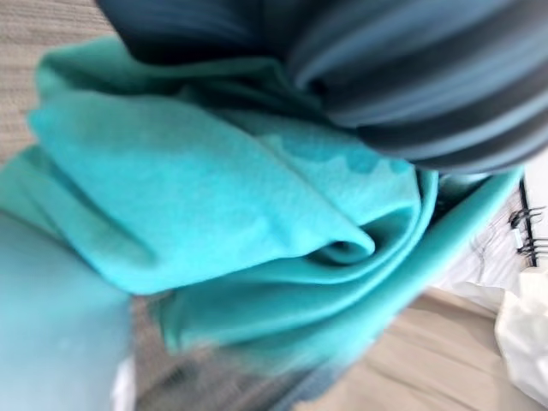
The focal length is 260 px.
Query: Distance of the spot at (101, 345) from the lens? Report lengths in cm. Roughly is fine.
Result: 9
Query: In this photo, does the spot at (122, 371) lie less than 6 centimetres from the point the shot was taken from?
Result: Nope.
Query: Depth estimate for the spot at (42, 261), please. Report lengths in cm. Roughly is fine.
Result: 8
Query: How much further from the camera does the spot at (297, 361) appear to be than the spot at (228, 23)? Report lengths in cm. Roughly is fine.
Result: 3
